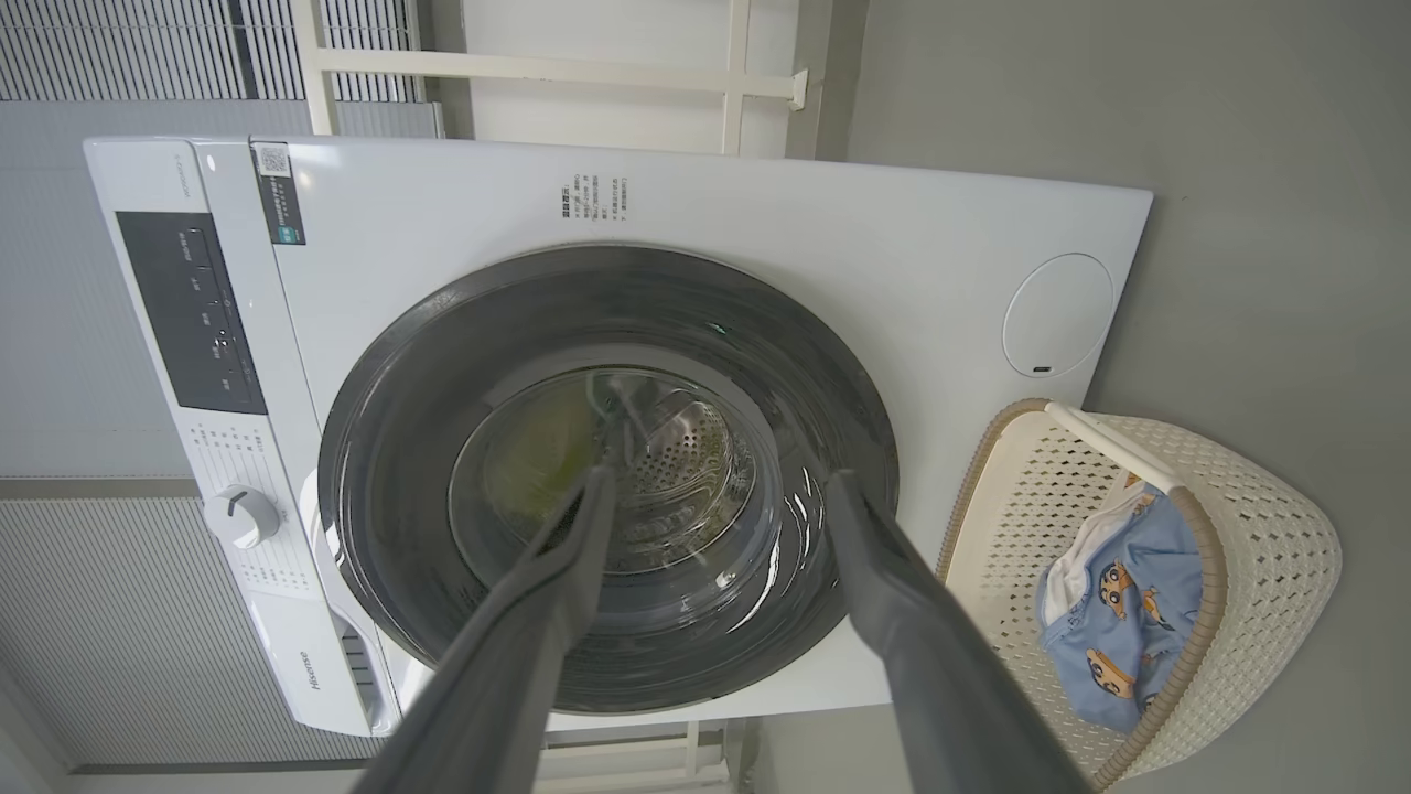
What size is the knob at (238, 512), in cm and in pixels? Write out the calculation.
True size: about 5.0 cm
Edge pixels: (225, 489), (256, 544)
Size in the image = sqrt((256 - 225)^2 + (544 - 489)^2) = 63 px
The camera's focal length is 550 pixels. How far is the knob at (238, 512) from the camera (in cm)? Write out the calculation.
Distance = focal length * true size / size in the image = 550 * 5.0 / 63 = 43.7 cm
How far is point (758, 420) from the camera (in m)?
0.438
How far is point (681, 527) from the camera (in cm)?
52.7
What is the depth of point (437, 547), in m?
0.448
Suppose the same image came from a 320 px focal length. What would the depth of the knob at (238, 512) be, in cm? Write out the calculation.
Distance = focal length * true size / size in the image = 320 * 5.0 / 63 = 25.4 cm
